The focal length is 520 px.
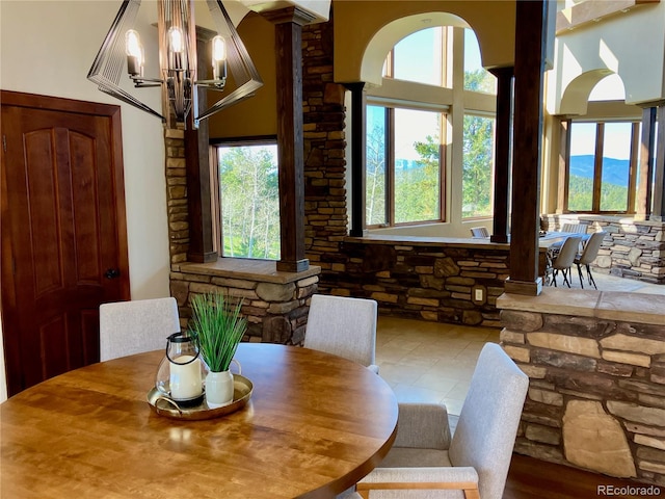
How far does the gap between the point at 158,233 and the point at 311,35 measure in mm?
3143

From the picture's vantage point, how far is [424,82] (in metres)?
7.70

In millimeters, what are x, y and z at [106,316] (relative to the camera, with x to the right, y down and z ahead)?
(-1152, 341, 2631)

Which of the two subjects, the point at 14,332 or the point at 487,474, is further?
the point at 14,332

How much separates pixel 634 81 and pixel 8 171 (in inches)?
316

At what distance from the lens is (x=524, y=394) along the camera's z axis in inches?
65.6

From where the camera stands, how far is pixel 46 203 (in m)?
3.24

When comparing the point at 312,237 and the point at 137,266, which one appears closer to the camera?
the point at 137,266

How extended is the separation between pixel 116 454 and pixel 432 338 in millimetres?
3787

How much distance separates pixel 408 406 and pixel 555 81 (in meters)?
8.68

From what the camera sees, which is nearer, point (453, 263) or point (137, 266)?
point (137, 266)

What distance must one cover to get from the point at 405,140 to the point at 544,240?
8.62ft

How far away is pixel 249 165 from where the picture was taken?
19.6 feet

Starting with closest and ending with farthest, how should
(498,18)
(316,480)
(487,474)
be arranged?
(316,480) < (487,474) < (498,18)

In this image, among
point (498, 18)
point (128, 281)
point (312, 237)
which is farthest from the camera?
point (312, 237)

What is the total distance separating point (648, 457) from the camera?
2484mm

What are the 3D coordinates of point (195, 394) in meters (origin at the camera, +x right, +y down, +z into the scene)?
(-0.48, 0.51, 1.80)

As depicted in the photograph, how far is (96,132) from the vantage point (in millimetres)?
3555

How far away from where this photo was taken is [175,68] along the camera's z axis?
6.54 ft

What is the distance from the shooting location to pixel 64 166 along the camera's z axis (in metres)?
3.34

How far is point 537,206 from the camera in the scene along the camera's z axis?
9.15 ft

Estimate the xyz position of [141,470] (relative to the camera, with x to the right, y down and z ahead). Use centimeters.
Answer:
(-53, 61, 143)

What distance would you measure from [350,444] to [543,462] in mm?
1662
